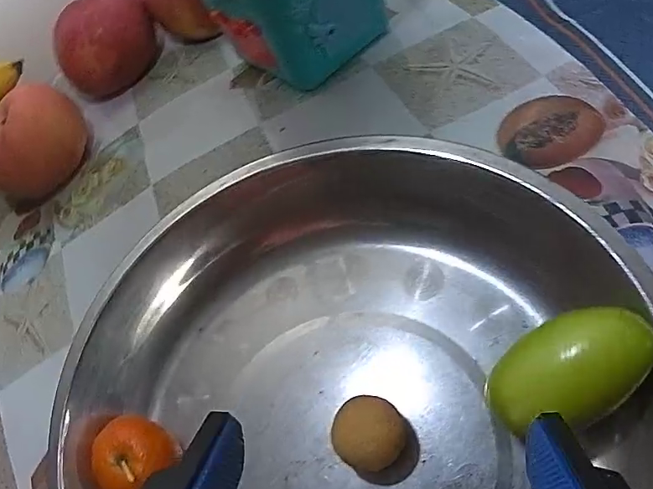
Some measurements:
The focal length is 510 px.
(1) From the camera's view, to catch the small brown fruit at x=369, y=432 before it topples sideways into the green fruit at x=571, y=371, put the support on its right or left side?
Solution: right
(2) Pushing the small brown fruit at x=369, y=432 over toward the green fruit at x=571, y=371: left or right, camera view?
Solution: right
